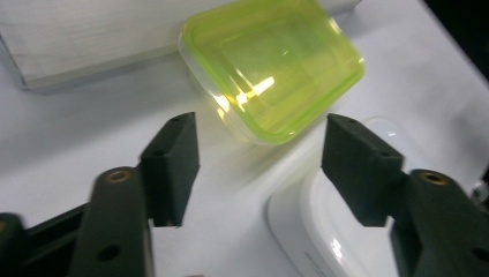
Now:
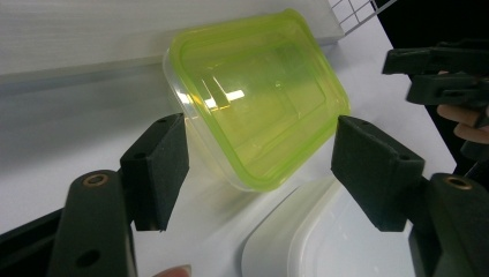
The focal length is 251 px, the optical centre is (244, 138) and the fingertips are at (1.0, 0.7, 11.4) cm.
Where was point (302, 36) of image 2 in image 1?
[310, 7]
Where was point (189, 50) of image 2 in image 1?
[200, 31]
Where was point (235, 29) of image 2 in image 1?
[240, 9]
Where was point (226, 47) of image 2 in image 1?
[234, 27]
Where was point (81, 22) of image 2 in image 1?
[113, 25]
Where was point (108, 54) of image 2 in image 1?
[137, 47]
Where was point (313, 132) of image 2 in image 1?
[326, 90]
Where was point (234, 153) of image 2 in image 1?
[252, 121]
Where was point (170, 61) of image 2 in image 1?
[184, 44]
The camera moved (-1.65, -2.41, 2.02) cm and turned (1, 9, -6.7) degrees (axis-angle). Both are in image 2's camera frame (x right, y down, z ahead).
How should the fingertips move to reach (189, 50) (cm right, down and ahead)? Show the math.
Match in image 1: (200, 31)
Lens distortion: small
Without the rotation = (200, 31) rotated by (-1, -9, 6.7) degrees = (172, 25)
Shift in y = 25 - 50 = -25 px
Pixels from centre = 25 - 138 = -113 px
Depth = (focal length × move down - pixels from centre × move ahead) / shift = (251 × (-2.41) - (-113) × 2.02) / (-25) = (-604.91 - (-228.26)) / (-25) = -376.65 / (-25) = 15.1 cm
Right of the camera = (x - centre x) × depth / focal length = (189 - 244) × 15.1 / 251 = -3.3 cm
Down from the camera = (y - centre y) × depth / focal length = (50 - 138) × 15.1 / 251 = -5.3 cm
Offset = (right, down, depth) - fingertips = (-3.3, -5.3, 15.1) - (1.0, 0.7, 11.4) = (-4.3, -6.0, 3.7) cm
Between the fingers? no
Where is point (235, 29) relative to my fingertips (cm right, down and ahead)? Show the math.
Match in image 1: (240, 9)
Lens distortion: small
Without the rotation = (240, 9) rotated by (-1, -9, 6.7) degrees = (215, 11)
Shift in x = 215 - 235 = -20 px
Pixels from centre = 215 - 244 = -29 px
Depth = (focal length × move right - pixels from centre × move ahead) / shift = (251 × (-1.65) - (-29) × 2.02) / (-20) = (-414.15 - (-58.58)) / (-20) = -355.57 / (-20) = 17.8 cm
Right of the camera = (x - centre x) × depth / focal length = (235 - 244) × 17.8 / 251 = -0.6 cm
Down from the camera = (y - centre y) × depth / focal length = (29 - 138) × 17.8 / 251 = -7.7 cm
Offset = (right, down, depth) - fingertips = (-0.6, -7.7, 17.8) - (1.0, 0.7, 11.4) = (-1.6, -8.4, 6.4) cm
Between the fingers? no
